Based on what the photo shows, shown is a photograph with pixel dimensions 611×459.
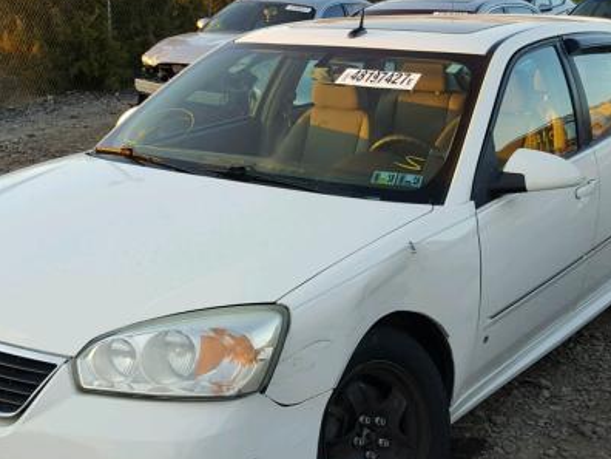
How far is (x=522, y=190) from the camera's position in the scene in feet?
11.6

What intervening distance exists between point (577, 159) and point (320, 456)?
2.07 m

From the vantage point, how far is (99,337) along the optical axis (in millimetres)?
2554

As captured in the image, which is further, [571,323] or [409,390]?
[571,323]

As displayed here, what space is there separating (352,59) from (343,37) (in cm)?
19

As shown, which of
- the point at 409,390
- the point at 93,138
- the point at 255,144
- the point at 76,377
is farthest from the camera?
the point at 93,138

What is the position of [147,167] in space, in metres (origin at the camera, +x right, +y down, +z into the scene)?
(-0.62, -0.24, 3.77)

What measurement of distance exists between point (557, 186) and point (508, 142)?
0.34 m

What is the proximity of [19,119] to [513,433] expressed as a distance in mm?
10195

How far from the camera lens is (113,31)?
617 inches

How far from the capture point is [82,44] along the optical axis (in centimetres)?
1498

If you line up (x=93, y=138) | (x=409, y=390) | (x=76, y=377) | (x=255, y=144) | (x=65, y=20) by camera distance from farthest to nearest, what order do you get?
1. (x=65, y=20)
2. (x=93, y=138)
3. (x=255, y=144)
4. (x=409, y=390)
5. (x=76, y=377)

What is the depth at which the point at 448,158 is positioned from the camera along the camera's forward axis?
352 centimetres

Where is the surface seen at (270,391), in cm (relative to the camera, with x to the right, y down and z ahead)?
(-9, 43, 256)

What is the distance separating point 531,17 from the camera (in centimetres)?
463

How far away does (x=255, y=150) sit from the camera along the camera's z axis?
3811 mm

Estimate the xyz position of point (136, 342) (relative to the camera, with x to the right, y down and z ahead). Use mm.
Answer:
(-453, 302, 2551)

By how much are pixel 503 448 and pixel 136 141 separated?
199 centimetres

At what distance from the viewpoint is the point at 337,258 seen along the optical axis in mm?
2886

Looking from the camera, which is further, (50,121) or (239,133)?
(50,121)

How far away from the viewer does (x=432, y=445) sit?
3187 millimetres

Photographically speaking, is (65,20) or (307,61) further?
(65,20)

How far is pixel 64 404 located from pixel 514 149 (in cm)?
210
